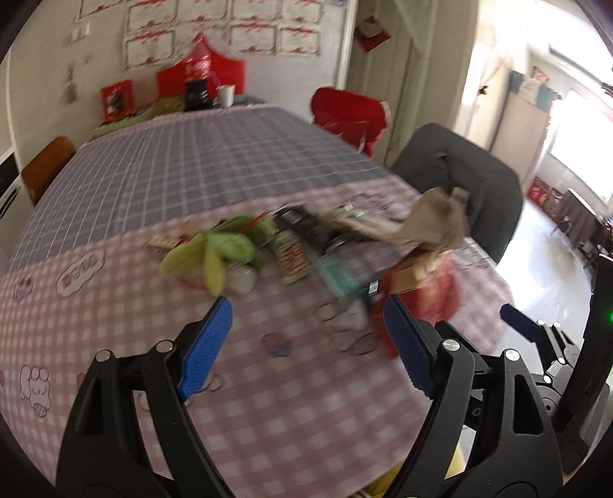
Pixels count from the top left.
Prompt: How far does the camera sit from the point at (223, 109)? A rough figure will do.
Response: 76 centimetres

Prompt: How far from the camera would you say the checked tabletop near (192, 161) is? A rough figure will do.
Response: 43 centimetres

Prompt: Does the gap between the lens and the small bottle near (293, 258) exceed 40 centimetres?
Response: No

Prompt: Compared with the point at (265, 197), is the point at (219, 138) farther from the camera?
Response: Yes

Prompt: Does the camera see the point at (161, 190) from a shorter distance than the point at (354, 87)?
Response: Yes

